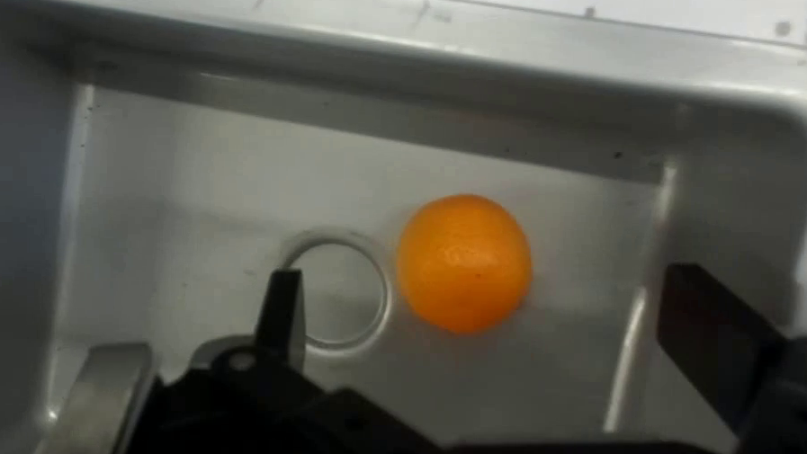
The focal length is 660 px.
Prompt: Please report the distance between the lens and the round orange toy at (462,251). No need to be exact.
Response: 0.20 m

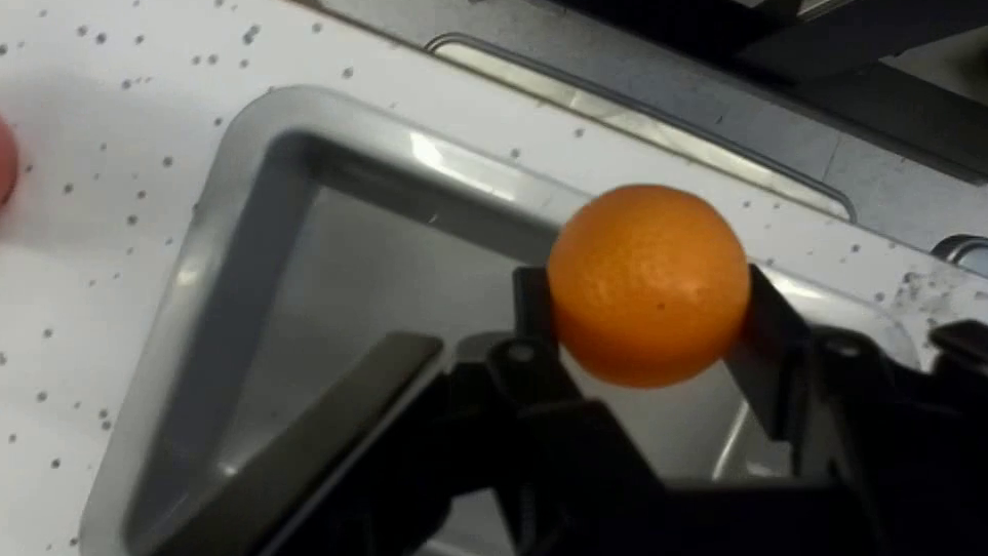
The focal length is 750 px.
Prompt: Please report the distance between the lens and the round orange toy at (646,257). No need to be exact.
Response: 0.15 m

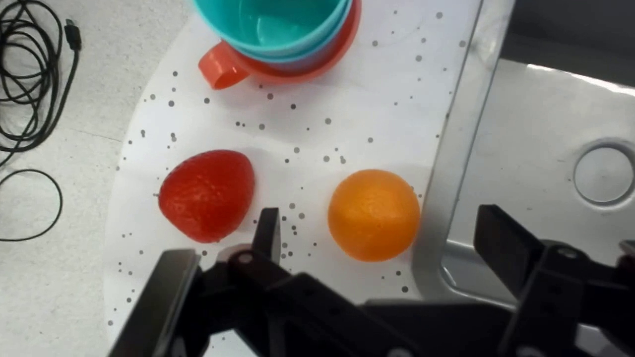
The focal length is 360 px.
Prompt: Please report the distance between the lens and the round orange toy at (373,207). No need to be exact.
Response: 0.15 m

